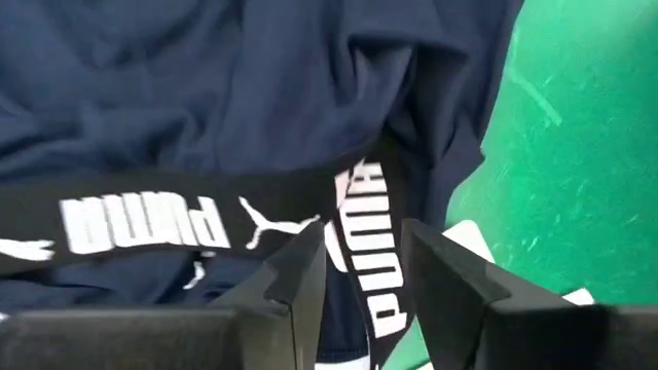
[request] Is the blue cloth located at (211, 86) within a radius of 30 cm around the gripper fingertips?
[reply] yes
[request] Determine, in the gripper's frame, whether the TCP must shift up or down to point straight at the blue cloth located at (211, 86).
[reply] up
